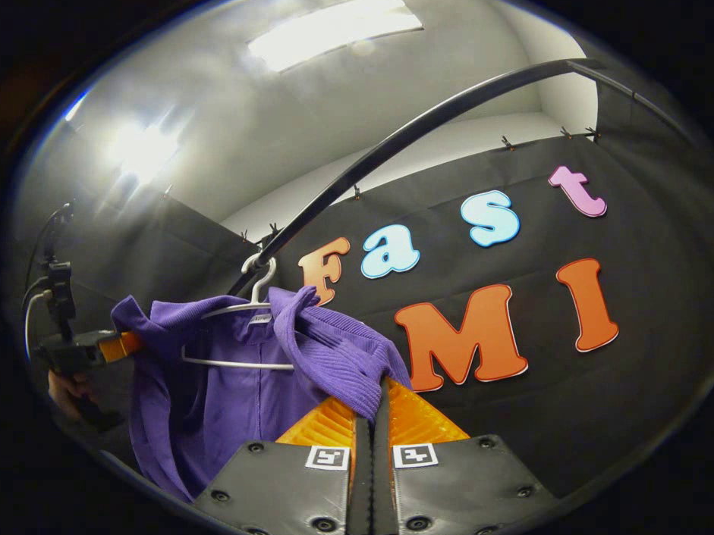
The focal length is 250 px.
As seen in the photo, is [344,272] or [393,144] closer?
[393,144]

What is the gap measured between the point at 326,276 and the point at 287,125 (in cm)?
167.5

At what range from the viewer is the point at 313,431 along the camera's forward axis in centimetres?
8.1

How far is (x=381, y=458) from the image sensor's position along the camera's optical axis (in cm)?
6.2

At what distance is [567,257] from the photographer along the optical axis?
0.552m

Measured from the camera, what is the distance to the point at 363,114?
1706 mm

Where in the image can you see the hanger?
(237,336)

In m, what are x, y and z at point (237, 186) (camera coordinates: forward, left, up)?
(2.374, 1.356, 1.036)

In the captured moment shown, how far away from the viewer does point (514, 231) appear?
68.7cm

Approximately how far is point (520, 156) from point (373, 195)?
744 mm

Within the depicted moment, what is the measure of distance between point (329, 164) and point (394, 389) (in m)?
2.457

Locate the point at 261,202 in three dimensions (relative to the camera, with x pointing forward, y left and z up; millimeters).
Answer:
(2569, 1105, 850)

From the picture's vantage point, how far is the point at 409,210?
3.235ft

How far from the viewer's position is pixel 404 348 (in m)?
0.731

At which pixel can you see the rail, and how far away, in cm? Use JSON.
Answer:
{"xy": [404, 137], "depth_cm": 18.1}

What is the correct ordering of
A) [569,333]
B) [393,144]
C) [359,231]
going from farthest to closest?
[359,231]
[569,333]
[393,144]

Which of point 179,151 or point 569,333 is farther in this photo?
point 179,151

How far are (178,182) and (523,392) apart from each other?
329.5 cm

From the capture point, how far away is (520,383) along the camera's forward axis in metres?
0.505
